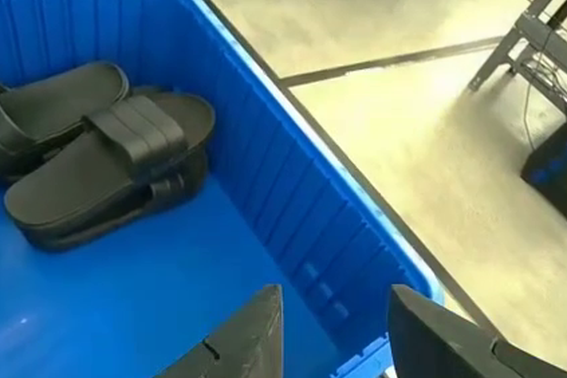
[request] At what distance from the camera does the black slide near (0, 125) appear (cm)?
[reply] Approximately 49.0 cm.
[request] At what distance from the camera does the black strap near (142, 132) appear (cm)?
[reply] Approximately 51.2 cm.
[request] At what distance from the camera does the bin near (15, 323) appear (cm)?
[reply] Approximately 47.2 cm.
